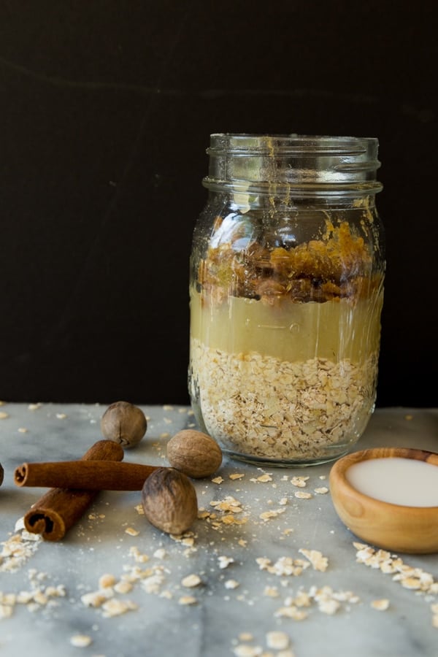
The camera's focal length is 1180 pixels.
The estimated distance from the point at (255, 455) to the jar neck seen at (293, 166) is 4.6in.
The glass jar seen at (287, 297) lies at roughly 17.9in from the camera.
The photo places the jar neck at a depth of 18.0in.
The vector from the glass jar seen at (287, 297) to the nutmeg seed seen at (169, 501) has a length of 3.7in.
The z-distance from the camera to the nutmeg seed seen at (169, 501) is 16.4in.
The cinnamon stick seen at (84, 474) and the point at (106, 283) differ in depth, and the closer of them is the cinnamon stick seen at (84, 474).
